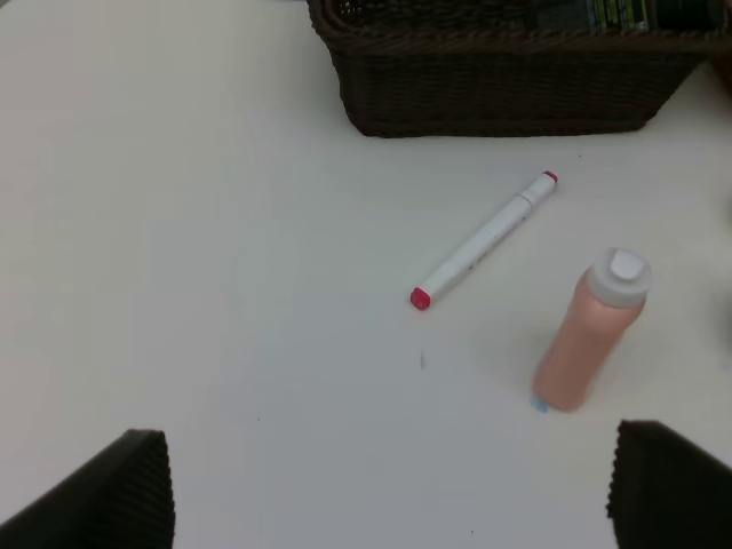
The pink bottle is located 255mm from the end effector's fingertips.
Measured against the claw, the marker lies right.
The approach-axis offset between the TCP and the marker is 333mm.
